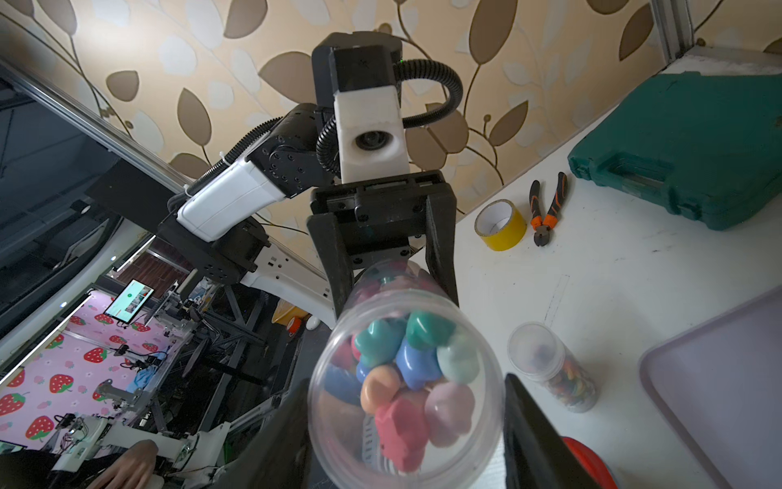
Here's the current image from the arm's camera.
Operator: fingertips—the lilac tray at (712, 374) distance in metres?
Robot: 0.366 meters
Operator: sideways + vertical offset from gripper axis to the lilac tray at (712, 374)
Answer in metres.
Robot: right 0.311 meters, down 0.145 meters
